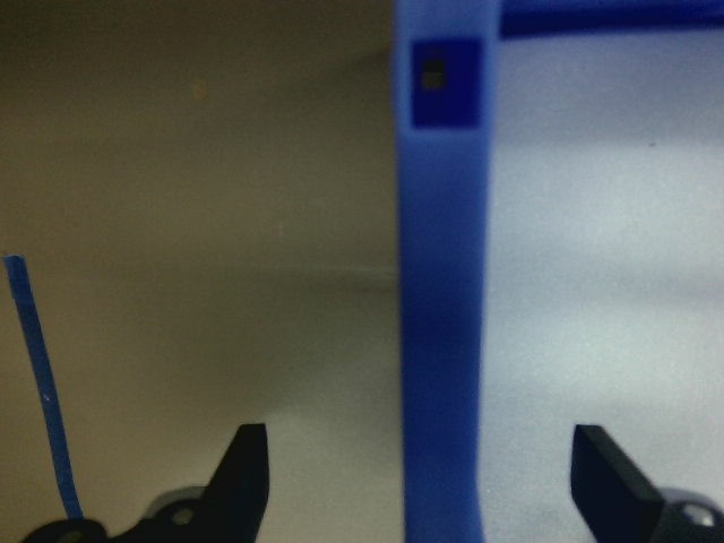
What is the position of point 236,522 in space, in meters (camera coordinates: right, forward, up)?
(-0.029, 0.115, -0.055)

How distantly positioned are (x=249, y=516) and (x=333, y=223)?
0.090 metres

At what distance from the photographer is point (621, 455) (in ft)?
0.402

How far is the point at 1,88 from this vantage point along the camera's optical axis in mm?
171

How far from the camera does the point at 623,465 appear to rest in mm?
119

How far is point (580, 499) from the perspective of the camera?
0.135 metres

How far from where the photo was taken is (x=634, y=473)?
4.56 inches

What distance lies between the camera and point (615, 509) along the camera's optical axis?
114mm

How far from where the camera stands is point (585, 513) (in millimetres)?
132

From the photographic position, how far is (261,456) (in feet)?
0.453

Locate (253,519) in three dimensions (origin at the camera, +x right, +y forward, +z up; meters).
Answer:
(-0.028, 0.129, -0.061)

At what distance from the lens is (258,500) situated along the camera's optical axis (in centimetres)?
13.4

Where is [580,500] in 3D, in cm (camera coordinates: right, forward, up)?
(5.5, 13.5, -5.9)
